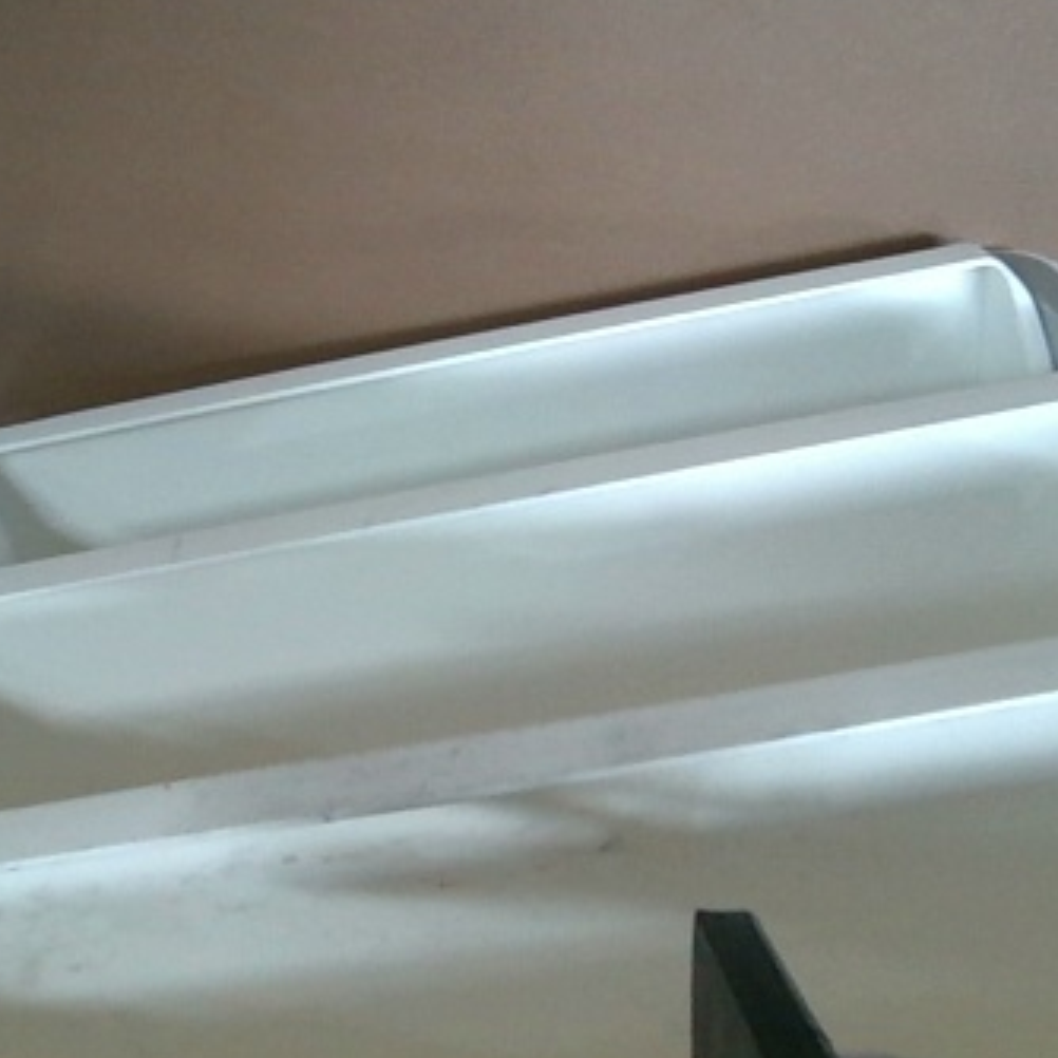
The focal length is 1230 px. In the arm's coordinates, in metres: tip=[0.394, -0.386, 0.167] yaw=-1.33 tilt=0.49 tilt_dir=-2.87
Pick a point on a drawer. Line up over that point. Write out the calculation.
Drawer: at (533, 894)
Where the gripper would land: (341, 849)
Error right in the picture ≈ 0.028 m
Error up in the picture ≈ -0.010 m
Picture right, in the arm's axes = (cos(yaw), sin(yaw)) = (cos(-1.33), sin(-1.33)) = (0.238, -0.971)
Picture up, in the arm's axes = (-sin(yaw), cos(yaw)) = (0.971, 0.238)
Move = error right × picture right + error up × picture up = 0.028 × (0.238, -0.971) + (-0.010) × (0.971, 0.238) = (-0.003, -0.030) m
Goal = tip + move = (0.394, -0.386) + (-0.003, -0.030) = (0.391, -0.416) m
Distance to move = √((-0.003)² + (-0.030)²) = 0.030 m
Lined up to begin with (within 0.02 m)? 0.030 ≥ 0.02, so no
